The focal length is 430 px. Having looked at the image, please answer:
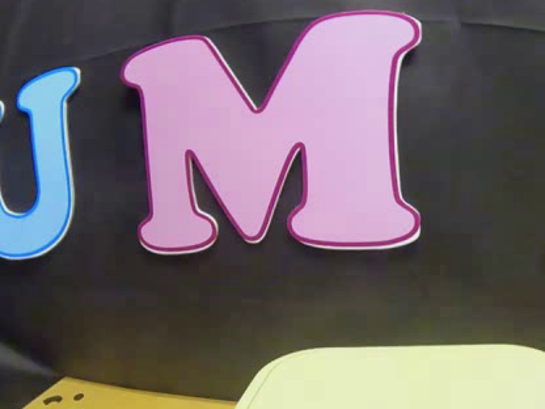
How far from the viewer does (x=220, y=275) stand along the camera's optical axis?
0.53 m

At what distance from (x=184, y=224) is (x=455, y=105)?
1.134 ft

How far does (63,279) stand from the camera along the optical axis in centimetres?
61.7

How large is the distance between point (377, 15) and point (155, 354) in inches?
23.90

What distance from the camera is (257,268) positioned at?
50.9cm

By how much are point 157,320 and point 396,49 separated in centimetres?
50.4

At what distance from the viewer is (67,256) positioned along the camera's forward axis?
59.7cm

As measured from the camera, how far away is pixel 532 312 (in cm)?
41.3

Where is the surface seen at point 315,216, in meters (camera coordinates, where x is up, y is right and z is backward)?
(-0.016, 0.047, -0.467)

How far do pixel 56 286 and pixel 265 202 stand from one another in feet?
1.34

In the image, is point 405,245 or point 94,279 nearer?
point 405,245

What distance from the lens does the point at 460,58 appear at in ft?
1.25

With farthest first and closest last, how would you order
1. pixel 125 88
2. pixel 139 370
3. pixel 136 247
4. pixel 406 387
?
pixel 139 370 → pixel 136 247 → pixel 125 88 → pixel 406 387

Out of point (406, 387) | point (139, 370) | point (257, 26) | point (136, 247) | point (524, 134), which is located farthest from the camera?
point (139, 370)

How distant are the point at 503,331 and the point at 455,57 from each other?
36.9 centimetres

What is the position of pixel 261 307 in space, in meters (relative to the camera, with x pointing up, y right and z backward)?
(-0.146, -0.017, -0.526)

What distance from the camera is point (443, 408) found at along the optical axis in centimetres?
18.1

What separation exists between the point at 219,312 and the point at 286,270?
0.13m

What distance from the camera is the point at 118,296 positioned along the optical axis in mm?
596

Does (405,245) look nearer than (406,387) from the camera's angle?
No

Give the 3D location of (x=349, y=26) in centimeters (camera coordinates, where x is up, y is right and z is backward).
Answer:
(21.5, 6.2, -40.7)

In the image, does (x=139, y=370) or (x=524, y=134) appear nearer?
(x=524, y=134)

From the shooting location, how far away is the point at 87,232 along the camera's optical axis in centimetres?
57.3
